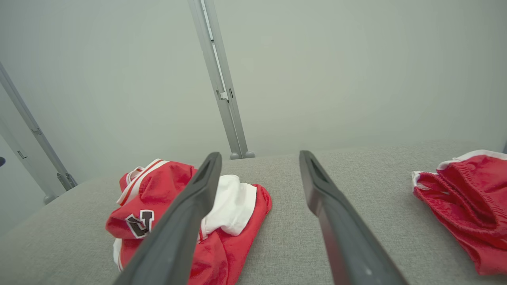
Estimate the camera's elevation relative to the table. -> The camera is at 22.1 cm.
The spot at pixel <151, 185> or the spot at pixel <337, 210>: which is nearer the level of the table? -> It's the spot at pixel <151, 185>.
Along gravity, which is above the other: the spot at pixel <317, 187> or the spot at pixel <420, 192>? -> The spot at pixel <317, 187> is higher.
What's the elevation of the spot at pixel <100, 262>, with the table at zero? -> It's 0.0 cm up.
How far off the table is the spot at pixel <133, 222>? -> It's 9.4 cm up.
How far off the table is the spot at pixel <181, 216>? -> Its height is 17.5 cm.
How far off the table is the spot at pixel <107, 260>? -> It's 0.0 cm up.
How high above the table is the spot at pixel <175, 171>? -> Its height is 10.6 cm.
